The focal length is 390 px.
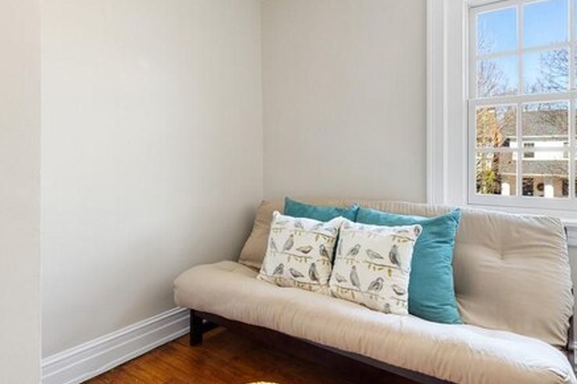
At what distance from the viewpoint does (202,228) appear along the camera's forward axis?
2.62m

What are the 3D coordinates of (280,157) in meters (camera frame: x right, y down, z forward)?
(-0.06, -0.27, 3.01)

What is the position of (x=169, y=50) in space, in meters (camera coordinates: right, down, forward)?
(-0.73, -0.87, 2.36)

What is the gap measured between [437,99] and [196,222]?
1695mm

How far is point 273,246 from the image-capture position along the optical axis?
7.37 feet

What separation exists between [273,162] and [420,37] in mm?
1335

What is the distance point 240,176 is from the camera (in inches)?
115

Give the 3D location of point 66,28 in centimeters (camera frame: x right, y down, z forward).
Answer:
(-108, -80, 184)

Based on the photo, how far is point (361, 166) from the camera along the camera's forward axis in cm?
266

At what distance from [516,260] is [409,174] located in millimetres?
773

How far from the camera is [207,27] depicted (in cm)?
261

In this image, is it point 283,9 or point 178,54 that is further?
point 283,9

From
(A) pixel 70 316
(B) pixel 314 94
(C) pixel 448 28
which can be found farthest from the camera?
(B) pixel 314 94

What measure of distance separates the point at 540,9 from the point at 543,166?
88 cm

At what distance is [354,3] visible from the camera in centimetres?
261

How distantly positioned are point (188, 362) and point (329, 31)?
7.56 ft

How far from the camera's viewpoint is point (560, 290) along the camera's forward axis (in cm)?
180

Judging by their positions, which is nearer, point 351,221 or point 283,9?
point 351,221

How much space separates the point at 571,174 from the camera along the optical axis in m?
2.16

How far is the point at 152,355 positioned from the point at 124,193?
958 millimetres

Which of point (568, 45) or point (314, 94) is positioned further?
point (314, 94)

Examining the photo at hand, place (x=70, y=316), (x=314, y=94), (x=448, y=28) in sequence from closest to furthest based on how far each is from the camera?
(x=70, y=316) < (x=448, y=28) < (x=314, y=94)

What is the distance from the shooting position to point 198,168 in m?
2.58
